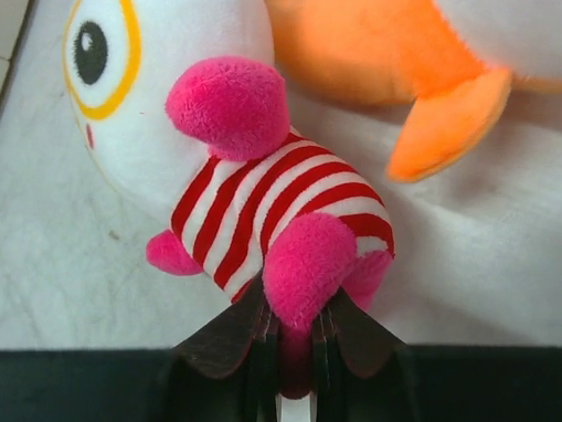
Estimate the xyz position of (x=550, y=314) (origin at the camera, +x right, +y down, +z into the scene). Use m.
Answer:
(0.103, 0.039, 0.160)

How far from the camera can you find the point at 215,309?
23.9 cm

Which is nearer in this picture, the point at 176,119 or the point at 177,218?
the point at 176,119

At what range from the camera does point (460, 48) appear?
0.418ft

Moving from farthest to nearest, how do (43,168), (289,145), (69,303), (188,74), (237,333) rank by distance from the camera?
(43,168) > (69,303) > (289,145) > (188,74) > (237,333)

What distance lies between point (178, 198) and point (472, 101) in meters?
0.10

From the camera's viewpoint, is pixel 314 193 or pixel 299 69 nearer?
pixel 314 193

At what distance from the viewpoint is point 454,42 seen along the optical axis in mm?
127

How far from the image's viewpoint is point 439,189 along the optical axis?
18.5cm

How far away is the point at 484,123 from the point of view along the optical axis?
0.13m

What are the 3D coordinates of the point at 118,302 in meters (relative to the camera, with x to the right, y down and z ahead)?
(-0.102, 0.058, 0.277)

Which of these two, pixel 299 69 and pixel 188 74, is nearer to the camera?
pixel 188 74

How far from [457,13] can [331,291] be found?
0.09 m

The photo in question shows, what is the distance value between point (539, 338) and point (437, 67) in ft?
0.36

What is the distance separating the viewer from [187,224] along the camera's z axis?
0.16m

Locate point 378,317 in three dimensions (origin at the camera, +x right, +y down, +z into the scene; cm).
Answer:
(4.4, 4.8, 19.3)

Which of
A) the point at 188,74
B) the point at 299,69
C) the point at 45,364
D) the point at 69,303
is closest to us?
the point at 45,364

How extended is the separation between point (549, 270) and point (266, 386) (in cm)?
13.0

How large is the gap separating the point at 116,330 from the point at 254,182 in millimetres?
182

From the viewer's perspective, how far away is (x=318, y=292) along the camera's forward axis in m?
0.10

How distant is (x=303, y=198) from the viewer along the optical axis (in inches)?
5.23

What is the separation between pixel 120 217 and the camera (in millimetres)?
283

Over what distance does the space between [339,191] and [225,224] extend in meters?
0.04
